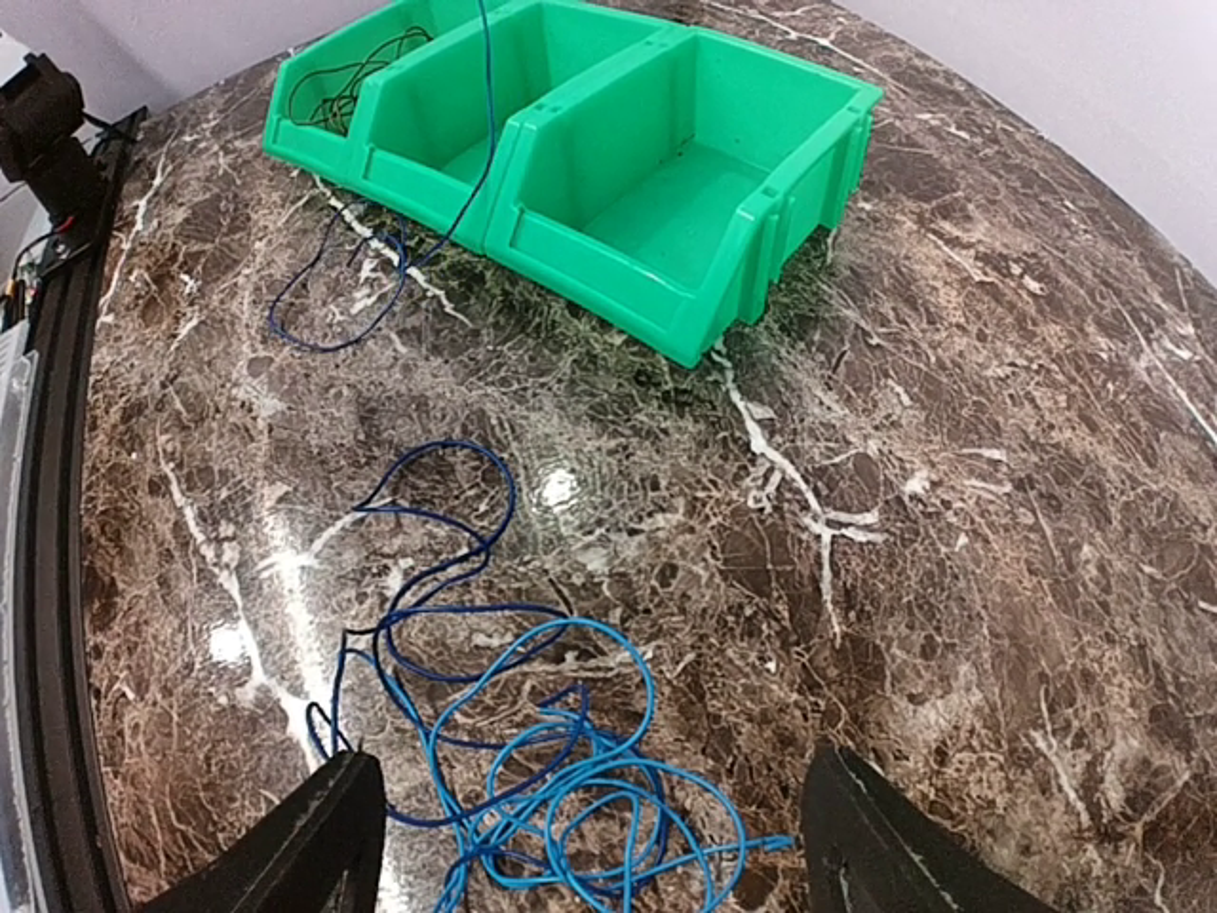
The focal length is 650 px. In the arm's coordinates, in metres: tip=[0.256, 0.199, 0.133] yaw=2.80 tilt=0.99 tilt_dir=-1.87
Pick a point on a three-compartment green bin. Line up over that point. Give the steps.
Three-compartment green bin: at (674, 156)
Where the gripper would land: (617, 802)
Offset right in the picture ≈ 0.042 m
Offset up in the picture ≈ 0.341 m
Picture right, in the arm's axes = (cos(yaw), sin(yaw)) = (cos(2.80), sin(2.80)) = (-0.942, 0.335)
Picture up, in the arm's axes = (-sin(yaw), cos(yaw)) = (-0.335, -0.942)
Move = offset right × picture right + offset up × picture up = 0.042 × (-0.942, 0.335) + 0.341 × (-0.335, -0.942) = (-0.154, -0.307) m
New position = tip + move = (0.256, 0.199) + (-0.154, -0.307) = (0.102, -0.108) m
Length of the move = √((-0.154)² + (-0.307)²) = 0.343 m
Lined up already (within 0.02 m)? 0.343 ≥ 0.02, so no
